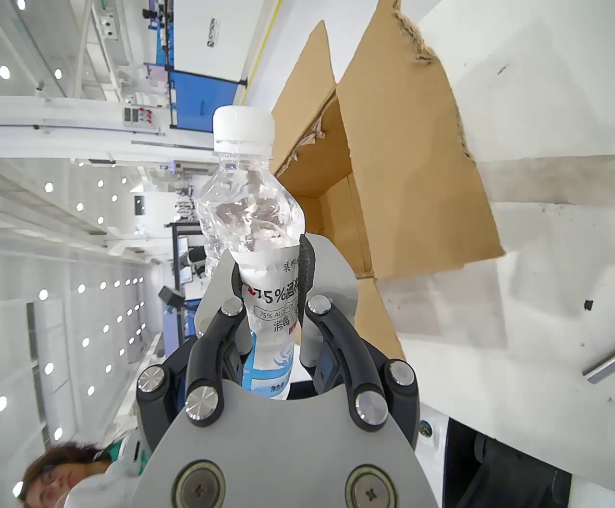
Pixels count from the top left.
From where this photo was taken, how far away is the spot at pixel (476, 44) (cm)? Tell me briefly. The camera is separated from the spot at pixel (476, 44) by 24.6 centimeters.
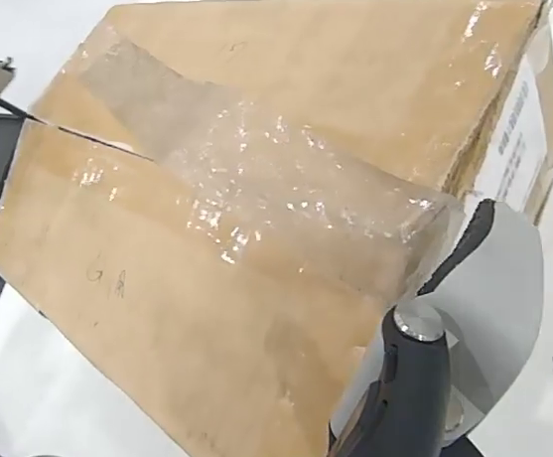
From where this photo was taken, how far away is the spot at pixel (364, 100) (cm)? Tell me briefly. The camera is separated from the spot at pixel (364, 100) by 22.6 centimeters.
